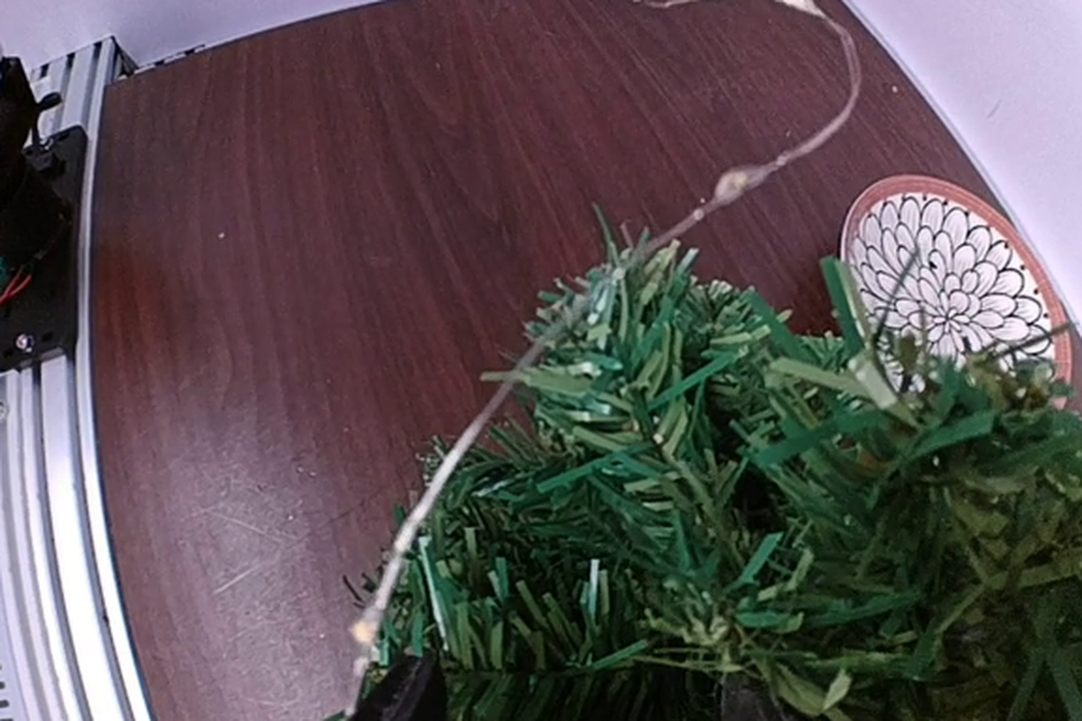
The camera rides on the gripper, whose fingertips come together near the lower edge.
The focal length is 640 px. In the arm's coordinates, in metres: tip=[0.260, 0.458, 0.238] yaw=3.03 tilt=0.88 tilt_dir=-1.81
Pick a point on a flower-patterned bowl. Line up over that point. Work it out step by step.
Flower-patterned bowl: pixel (975, 288)
Spot straight below the gripper: (571, 682)
Offset right in the picture ≈ 0.328 m
Offset up in the picture ≈ 0.224 m
Picture right, in the arm's axes = (cos(yaw), sin(yaw)) = (cos(3.03), sin(3.03)) = (-0.994, 0.111)
Picture up, in the arm's axes = (-sin(yaw), cos(yaw)) = (-0.111, -0.994)
Move = offset right * picture right + offset up * picture up = 0.328 * (-0.994, 0.111) + 0.224 * (-0.111, -0.994) = (-0.351, -0.186) m
Target = tip + move = (0.260, 0.458) + (-0.351, -0.186) = (-0.091, 0.272) m
Length of the move = sqrt((-0.351)^2 + (-0.186)^2) = 0.397 m
Lined up before moving (within 0.02 m)? 0.397 >= 0.02, so no
